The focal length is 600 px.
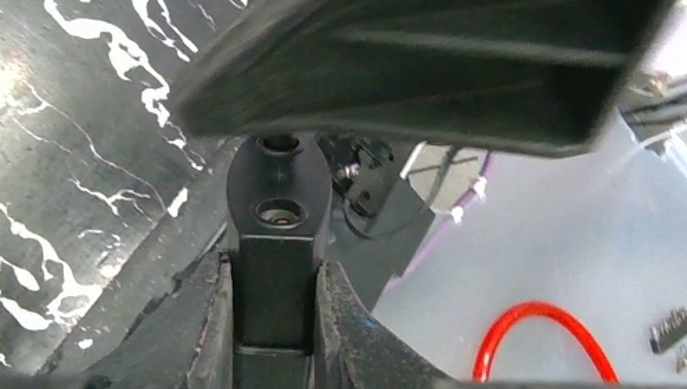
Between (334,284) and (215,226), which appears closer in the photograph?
(334,284)

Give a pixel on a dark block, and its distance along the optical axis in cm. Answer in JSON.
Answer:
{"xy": [276, 195], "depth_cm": 13.3}

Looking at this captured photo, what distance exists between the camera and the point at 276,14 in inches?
3.85

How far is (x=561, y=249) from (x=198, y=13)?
37.8 centimetres

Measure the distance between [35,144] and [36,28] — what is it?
68 millimetres

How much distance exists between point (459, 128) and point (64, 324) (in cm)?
25.9

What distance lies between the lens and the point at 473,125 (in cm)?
11.9

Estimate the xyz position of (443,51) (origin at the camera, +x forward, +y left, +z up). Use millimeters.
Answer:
(113, -18, 26)

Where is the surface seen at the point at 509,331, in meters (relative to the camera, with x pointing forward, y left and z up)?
(0.495, -0.132, -0.110)

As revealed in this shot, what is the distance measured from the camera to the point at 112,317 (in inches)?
12.50

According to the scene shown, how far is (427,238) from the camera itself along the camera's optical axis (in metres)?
0.465

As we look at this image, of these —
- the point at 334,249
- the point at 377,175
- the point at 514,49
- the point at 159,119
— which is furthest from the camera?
the point at 377,175

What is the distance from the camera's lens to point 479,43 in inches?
4.05

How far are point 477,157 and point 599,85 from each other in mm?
409

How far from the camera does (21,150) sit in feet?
0.996

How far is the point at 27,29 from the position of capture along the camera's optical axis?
1.041 feet

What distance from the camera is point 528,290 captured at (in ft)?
1.713

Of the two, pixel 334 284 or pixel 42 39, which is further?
pixel 42 39
